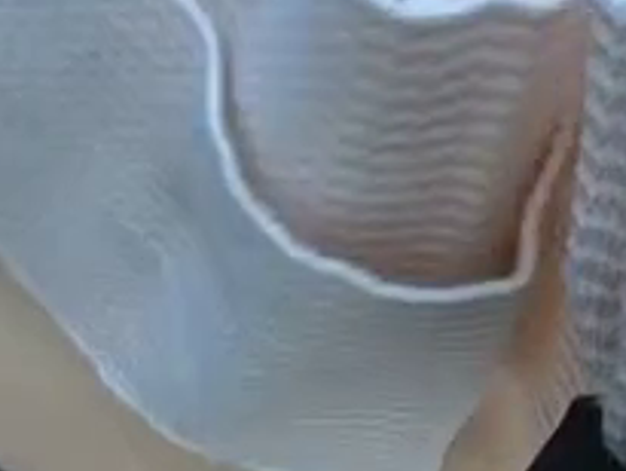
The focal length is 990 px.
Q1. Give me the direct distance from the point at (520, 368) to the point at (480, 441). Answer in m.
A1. 0.020 metres.

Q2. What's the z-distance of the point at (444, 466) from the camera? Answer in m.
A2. 0.188 metres.

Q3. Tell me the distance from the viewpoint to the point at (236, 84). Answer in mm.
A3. 145 millimetres.

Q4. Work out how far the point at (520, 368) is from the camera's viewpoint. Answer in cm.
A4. 17.0 centimetres.

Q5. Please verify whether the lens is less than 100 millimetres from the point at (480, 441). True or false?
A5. False.

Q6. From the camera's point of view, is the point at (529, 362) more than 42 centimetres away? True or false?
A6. False.

